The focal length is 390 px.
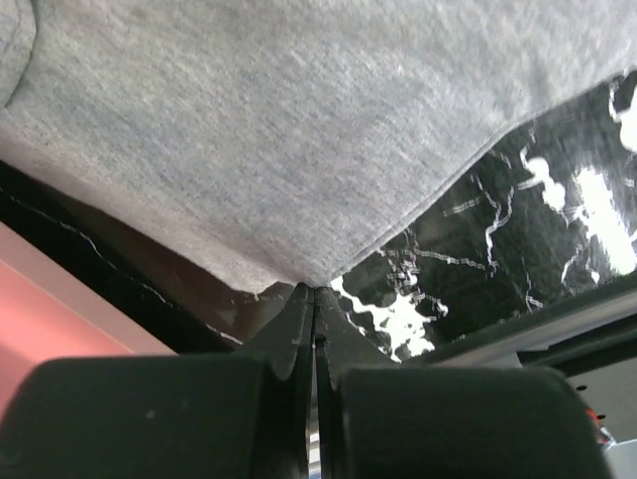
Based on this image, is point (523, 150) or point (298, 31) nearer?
point (298, 31)

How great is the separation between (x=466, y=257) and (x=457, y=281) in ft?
0.053

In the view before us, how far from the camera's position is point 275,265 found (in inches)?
7.30

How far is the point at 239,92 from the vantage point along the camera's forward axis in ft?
0.471

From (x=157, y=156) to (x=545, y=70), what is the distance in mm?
144

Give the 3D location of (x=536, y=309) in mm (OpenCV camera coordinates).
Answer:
(115, 37, 206)

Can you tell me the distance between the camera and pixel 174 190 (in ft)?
0.533

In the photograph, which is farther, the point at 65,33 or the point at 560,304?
the point at 560,304

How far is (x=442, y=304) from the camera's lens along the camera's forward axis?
0.677ft

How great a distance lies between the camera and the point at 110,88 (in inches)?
5.68

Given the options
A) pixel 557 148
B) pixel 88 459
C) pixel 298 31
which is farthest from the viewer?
pixel 557 148

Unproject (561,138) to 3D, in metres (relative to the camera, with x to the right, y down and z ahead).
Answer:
(0.092, -0.038, 0.148)

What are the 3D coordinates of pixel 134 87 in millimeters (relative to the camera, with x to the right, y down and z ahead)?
(-68, -56, 144)

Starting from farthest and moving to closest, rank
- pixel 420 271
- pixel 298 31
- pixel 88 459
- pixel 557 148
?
pixel 420 271, pixel 557 148, pixel 298 31, pixel 88 459

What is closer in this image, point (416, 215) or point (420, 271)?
point (416, 215)

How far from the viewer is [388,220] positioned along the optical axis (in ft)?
0.543

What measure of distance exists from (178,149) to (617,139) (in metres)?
0.168

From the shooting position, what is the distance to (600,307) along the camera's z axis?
0.665 ft

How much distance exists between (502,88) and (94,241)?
190mm

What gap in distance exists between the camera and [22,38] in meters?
0.132

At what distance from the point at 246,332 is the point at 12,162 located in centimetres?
13.9

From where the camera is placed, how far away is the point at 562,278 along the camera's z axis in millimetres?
191

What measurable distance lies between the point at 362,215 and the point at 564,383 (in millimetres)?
134
